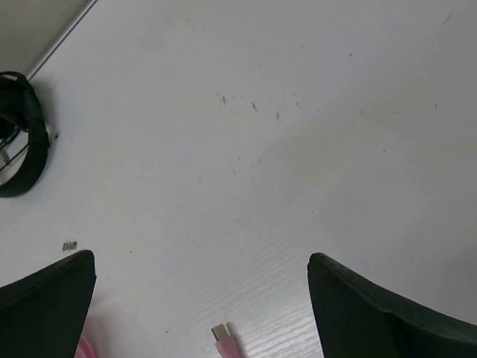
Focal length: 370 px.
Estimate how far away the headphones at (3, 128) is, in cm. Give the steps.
Actual size ≈ 17.4 cm
Edges: (1, 72), (6, 196)
Size in pixels = √((6 - 1)² + (196 - 72)²) = 124 px
Depth = focal length · actual size / size in pixels = 370 · 17.4 / 124 = 51.9 cm
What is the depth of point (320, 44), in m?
0.324
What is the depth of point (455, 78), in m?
0.262
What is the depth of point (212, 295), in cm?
33.9
